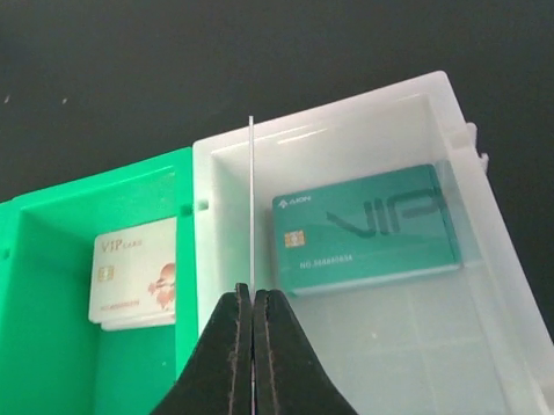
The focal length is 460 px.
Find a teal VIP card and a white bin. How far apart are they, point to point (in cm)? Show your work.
Teal VIP card: at (378, 227), depth ≈ 22.7 cm
White bin: at (445, 354), depth ≈ 21.0 cm
Gap in the image plane ≈ 6.3 cm
Depth gap = 22.7 - 21.0 = 1.7 cm
Straight-line distance = sqrt(gap in the image plane^2 + depth gap^2) = sqrt(6.3^2 + 1.7^2) = 6.5 cm
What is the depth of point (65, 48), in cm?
46.2
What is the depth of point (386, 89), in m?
0.196
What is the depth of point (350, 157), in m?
0.226
